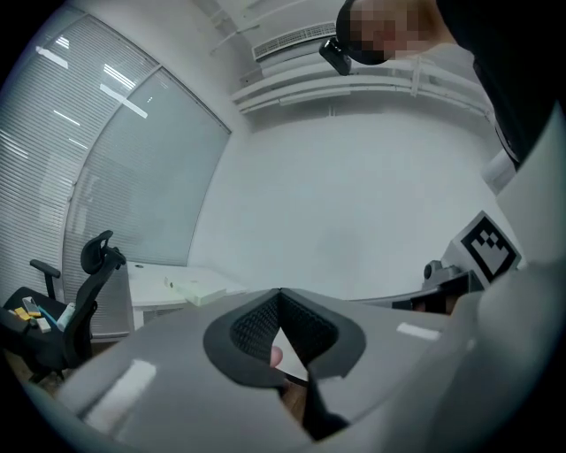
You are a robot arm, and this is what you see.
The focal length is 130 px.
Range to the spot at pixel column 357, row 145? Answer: ~1.061 m
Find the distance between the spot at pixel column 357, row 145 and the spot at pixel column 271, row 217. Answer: ~1.078 m
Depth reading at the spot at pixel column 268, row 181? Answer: ~1.352 m
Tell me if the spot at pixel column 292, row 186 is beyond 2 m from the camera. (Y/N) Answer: N
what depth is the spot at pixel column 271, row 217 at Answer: ~1.236 m
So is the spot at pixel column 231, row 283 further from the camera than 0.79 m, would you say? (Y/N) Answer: Y
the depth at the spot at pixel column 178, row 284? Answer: ~0.613 m
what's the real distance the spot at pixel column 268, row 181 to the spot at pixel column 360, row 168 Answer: ~0.892 m
